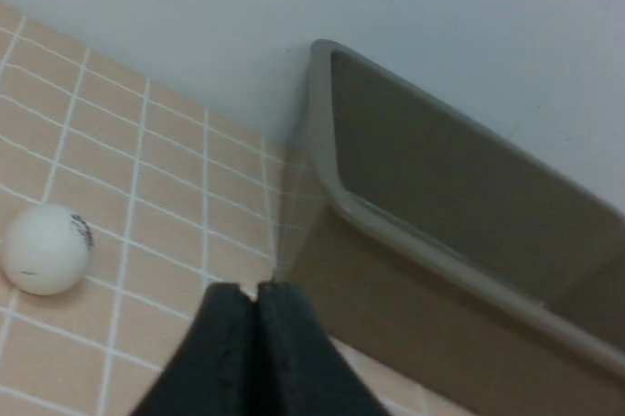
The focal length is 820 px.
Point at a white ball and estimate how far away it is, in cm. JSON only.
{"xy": [47, 243], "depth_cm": 33.9}
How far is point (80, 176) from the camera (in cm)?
44.5
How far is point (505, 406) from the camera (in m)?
0.471
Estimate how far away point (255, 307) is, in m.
0.106
